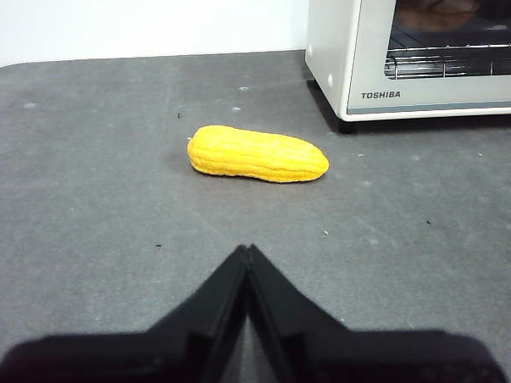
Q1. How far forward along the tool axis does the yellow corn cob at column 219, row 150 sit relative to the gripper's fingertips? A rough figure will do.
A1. 24 cm

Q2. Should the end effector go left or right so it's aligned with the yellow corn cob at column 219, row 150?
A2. left

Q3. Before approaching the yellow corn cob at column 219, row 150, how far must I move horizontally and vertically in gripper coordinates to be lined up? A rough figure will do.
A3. left by 3 cm / down by 3 cm

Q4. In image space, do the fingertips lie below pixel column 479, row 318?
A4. no

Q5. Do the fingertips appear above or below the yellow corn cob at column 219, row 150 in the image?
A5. below

